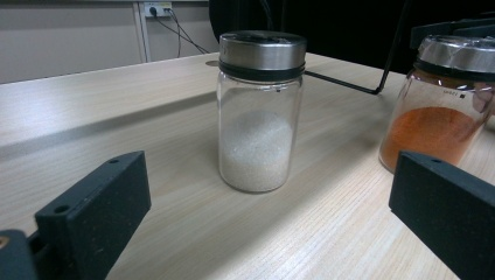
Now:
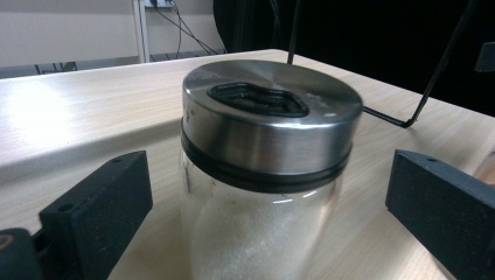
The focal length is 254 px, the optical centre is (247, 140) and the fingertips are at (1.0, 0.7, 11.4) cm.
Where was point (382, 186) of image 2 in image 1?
[350, 128]
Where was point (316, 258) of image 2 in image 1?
[292, 169]
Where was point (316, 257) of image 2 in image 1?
[292, 168]
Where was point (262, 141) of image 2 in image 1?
[259, 53]
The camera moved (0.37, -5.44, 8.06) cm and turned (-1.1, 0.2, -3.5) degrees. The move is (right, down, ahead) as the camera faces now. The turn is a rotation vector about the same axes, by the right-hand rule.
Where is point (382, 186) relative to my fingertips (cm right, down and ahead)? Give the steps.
In image 1: (350, 128)
Lens distortion: small
Corrected for the turn = (350, 128) rotated by (1.1, -0.2, 3.5) degrees = (350, 129)
Disparity in y = 129 - 186 = -57 px
Pixels from centre = 129 - 140 = -11 px
Depth = (focal length * move down - pixels from centre * move ahead) / disparity = (254 * (-5.44) - (-11) * 8.06) / (-57) = (-1381.76 - (-88.66)) / (-57) = -1293.1 / (-57) = 22.7 cm
Right of the camera = (x - centre x) * depth / focal length = (382 - 247) * 22.7 / 254 = 12.1 cm
Down from the camera = (y - centre y) * depth / focal length = (186 - 140) * 22.7 / 254 = 4.1 cm
Offset = (right, down, depth) - fingertips = (12.1, 4.1, 22.7) - (1.0, 0.7, 11.4) = (11.1, 3.4, 11.3) cm
If I closed now, would that point be between the fingertips? no
